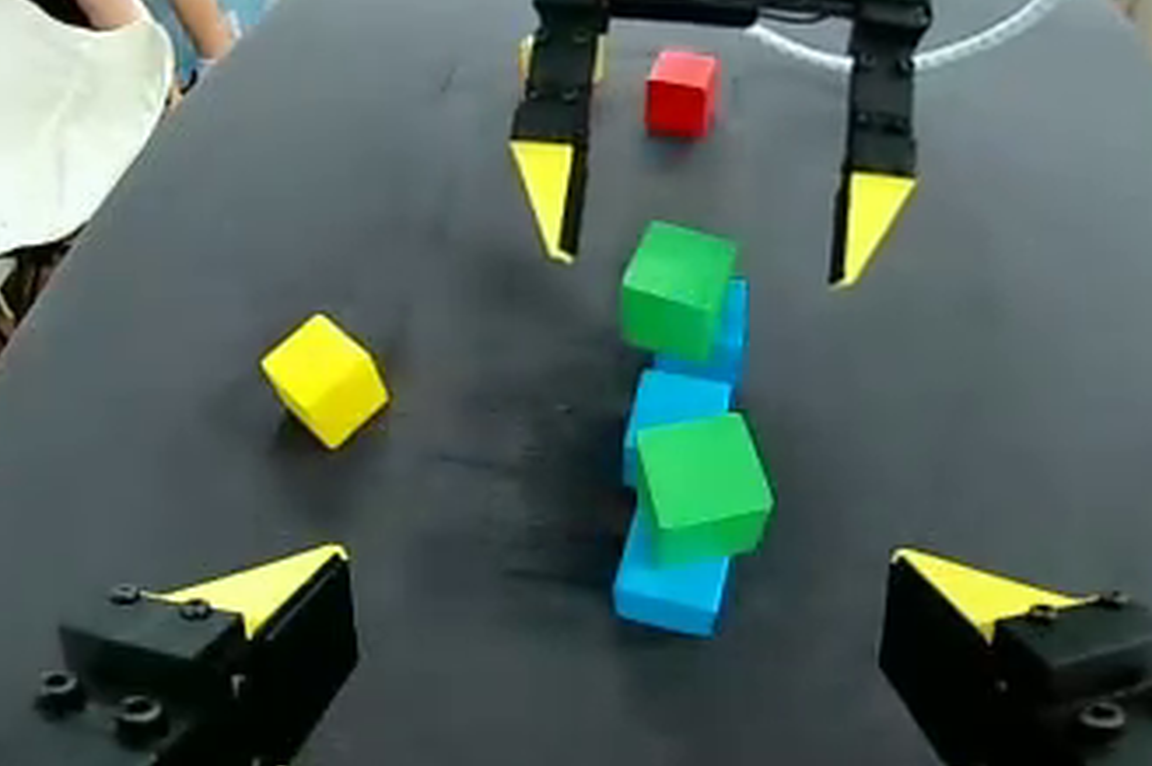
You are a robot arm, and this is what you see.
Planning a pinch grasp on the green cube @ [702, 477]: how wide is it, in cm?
3.3 centimeters.

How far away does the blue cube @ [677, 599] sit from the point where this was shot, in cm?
19.4 centimeters.

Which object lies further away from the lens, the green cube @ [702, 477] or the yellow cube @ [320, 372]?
The yellow cube.

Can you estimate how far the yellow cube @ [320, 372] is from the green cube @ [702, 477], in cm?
14.2 centimeters.

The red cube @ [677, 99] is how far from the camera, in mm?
356 millimeters.

